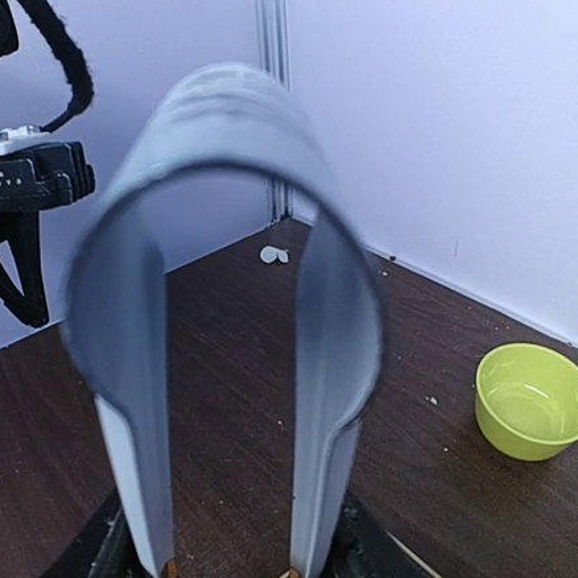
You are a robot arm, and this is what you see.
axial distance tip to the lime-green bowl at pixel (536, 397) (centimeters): 19
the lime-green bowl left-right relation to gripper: right
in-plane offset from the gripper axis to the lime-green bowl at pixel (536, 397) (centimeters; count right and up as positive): [28, -15]
